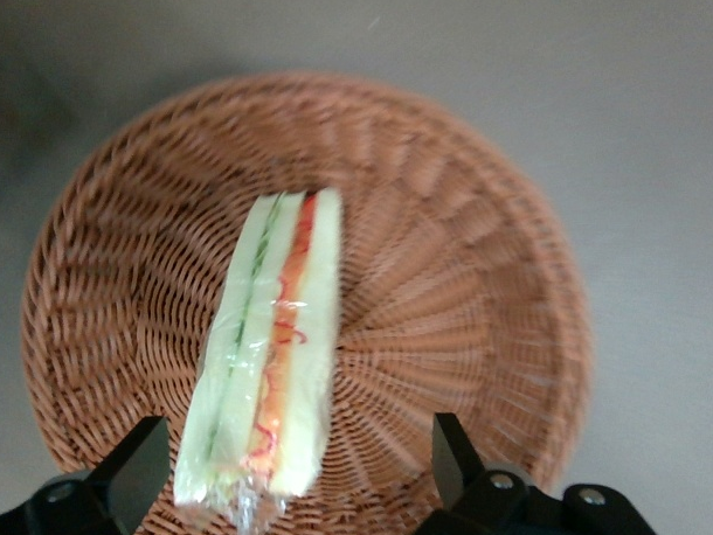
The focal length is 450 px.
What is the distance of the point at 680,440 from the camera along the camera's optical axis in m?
0.28

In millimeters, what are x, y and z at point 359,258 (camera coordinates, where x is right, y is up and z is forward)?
(2, 5, 256)

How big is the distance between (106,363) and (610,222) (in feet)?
0.96

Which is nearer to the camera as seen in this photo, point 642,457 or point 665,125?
point 665,125

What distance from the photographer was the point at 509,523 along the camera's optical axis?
0.298 feet

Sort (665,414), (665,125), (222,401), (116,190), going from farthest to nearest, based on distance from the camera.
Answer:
(665,414), (665,125), (116,190), (222,401)

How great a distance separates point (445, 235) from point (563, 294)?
67mm

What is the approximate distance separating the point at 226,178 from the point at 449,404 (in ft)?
0.59

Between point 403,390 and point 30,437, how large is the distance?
0.23 meters

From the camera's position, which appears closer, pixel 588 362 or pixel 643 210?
pixel 588 362

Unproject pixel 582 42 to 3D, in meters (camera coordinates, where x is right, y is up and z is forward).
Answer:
(0.121, 0.120, 0.241)

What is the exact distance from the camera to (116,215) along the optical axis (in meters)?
0.23

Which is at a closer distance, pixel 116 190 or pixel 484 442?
pixel 116 190

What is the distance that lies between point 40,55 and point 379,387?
263mm

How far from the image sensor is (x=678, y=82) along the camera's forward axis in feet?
0.80

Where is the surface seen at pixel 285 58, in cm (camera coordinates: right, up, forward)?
(-3.8, 11.3, 24.7)

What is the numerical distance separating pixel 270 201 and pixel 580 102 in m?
0.18

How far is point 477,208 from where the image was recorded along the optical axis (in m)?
0.23

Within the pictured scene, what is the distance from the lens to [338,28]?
0.24 m

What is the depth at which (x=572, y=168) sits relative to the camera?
0.25m

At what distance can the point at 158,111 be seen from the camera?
0.20m

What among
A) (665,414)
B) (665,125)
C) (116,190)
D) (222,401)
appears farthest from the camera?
(665,414)

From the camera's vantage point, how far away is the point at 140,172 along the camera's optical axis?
22.1 centimetres
